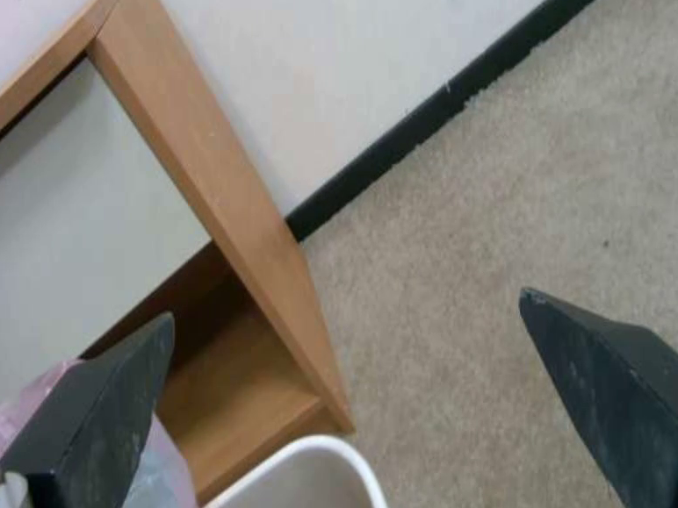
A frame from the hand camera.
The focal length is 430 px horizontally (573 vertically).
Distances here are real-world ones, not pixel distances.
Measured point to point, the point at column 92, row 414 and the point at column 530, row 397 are 51 centimeters apart.
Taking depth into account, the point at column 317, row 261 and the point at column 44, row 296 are 48 centimeters apart.
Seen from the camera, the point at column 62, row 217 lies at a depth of 35 centimeters.
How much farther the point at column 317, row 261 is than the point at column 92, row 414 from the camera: 72 centimeters.
